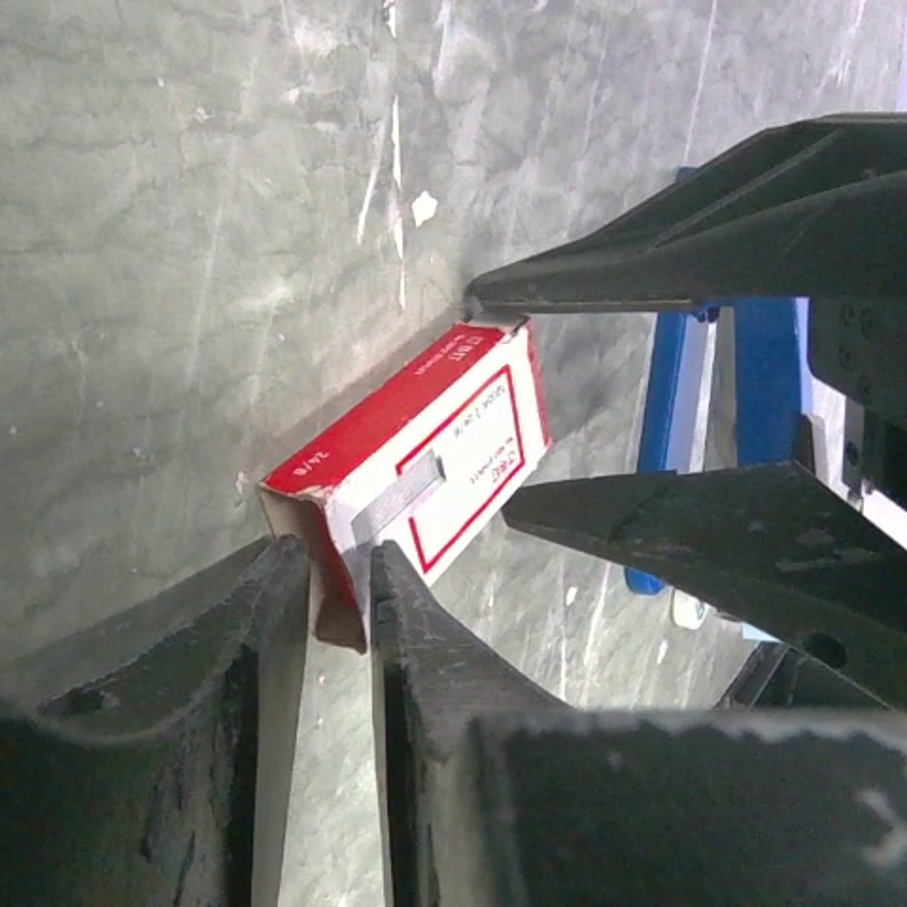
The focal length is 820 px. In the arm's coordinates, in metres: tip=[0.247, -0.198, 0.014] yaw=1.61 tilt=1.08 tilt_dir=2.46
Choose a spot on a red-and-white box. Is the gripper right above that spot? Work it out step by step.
Red-and-white box: at (414, 467)
Going straight down, the gripper lands at: (336, 554)
Gap right in the image ≈ 0.021 m
Gap up in the image ≈ 0.013 m
Image right, in the arm's axes = (cos(yaw), sin(yaw)) = (cos(1.61), sin(1.61)) = (-0.039, 0.999)
Image up, in the arm's axes = (-sin(yaw), cos(yaw)) = (-0.999, -0.039)
Move = gap right × image right + gap up × image up = 0.021 × (-0.039, 0.999) + 0.013 × (-0.999, -0.039) = (-0.014, 0.020) m
Target = tip + move = (0.247, -0.198) + (-0.014, 0.020) = (0.233, -0.178) m
Length of the move = √((-0.014)² + 0.020²) = 0.024 m
Lined up (within 0.02 m)? 0.024 ≥ 0.02, so no
